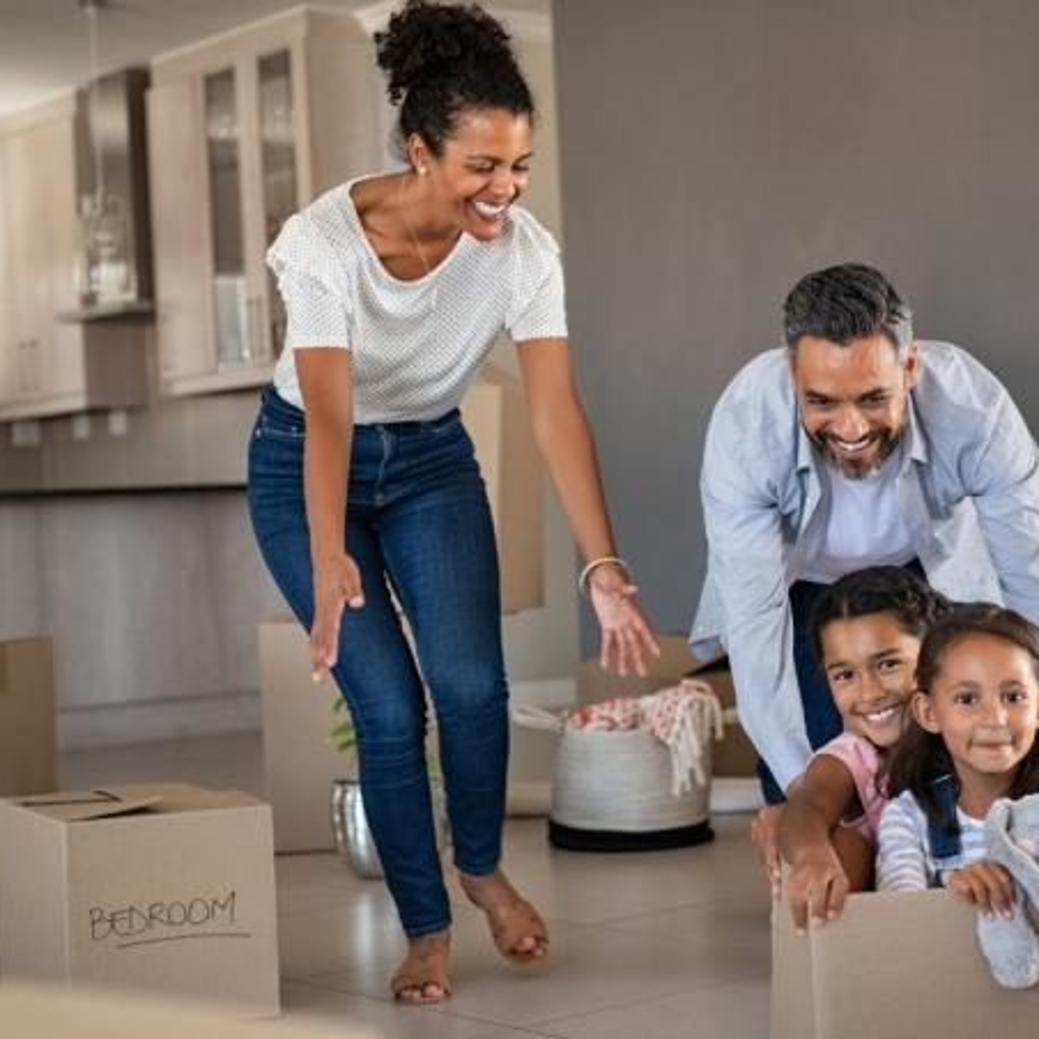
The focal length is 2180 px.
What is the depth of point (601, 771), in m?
3.906
